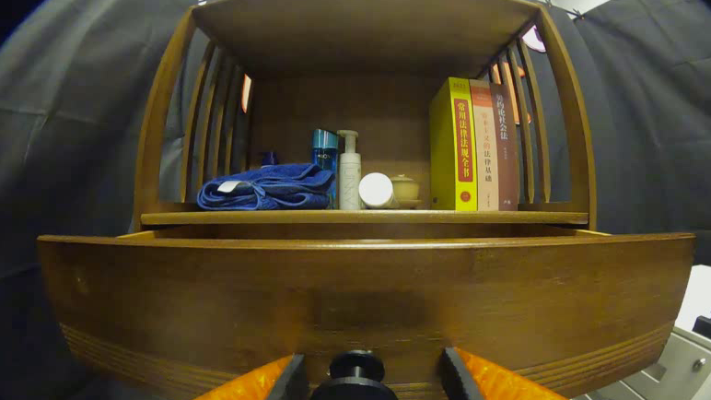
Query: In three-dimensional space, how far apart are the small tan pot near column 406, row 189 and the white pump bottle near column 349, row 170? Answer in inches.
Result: Somewhere around 5.0 inches.
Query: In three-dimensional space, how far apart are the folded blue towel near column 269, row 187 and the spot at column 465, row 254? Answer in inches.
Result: Somewhere around 12.7 inches.
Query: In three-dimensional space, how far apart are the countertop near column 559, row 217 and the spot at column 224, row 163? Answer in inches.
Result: Somewhere around 22.7 inches.
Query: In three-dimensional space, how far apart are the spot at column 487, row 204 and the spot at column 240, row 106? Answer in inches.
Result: Somewhere around 22.0 inches.
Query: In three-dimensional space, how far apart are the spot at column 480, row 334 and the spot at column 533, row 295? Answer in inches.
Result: Somewhere around 1.4 inches.
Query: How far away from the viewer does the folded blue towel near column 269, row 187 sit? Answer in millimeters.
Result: The depth is 401 millimeters.
